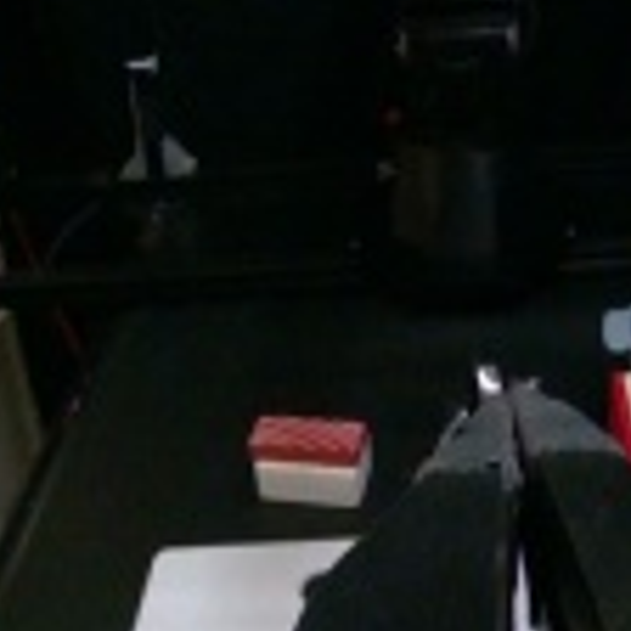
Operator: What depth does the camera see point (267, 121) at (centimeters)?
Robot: 91.3 centimeters
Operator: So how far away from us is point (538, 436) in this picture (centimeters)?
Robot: 11.6 centimeters
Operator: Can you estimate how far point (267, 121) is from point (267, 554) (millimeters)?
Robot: 445 millimeters
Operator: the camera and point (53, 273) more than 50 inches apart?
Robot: no
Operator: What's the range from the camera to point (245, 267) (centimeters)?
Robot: 77.6 centimeters
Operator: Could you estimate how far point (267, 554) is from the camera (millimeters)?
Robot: 549 millimeters
